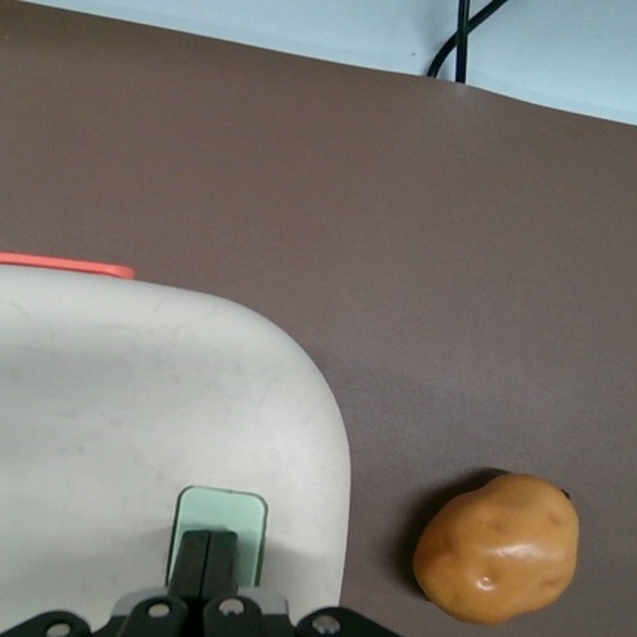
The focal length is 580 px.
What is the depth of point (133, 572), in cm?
15.8
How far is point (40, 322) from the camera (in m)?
0.170
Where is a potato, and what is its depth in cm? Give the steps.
Location: (497, 546)
Opposite edges: (423, 590), (576, 514)
Apparent size = sqrt((576 - 423)^2 + (590 - 514)^2) = 171 px
Actual size: about 8.9 cm
Depth = focal length * actual size / apparent size = 580 * 8.9 / 171 = 30.2 cm
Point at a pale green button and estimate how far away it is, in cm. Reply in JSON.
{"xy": [223, 514], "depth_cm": 15.8}
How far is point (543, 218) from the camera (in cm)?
35.6
